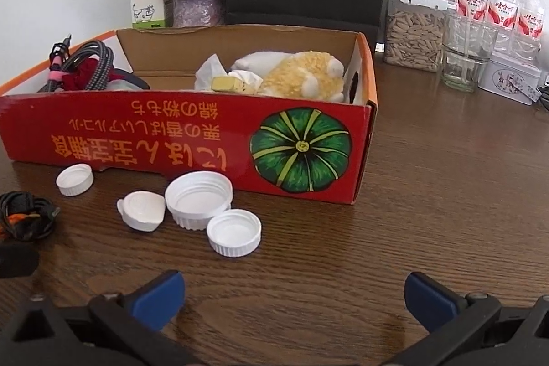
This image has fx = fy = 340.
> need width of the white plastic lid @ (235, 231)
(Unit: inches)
1 inch
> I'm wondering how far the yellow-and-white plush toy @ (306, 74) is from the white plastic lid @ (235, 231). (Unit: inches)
6 inches
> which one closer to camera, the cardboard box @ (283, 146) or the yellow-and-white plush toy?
the cardboard box
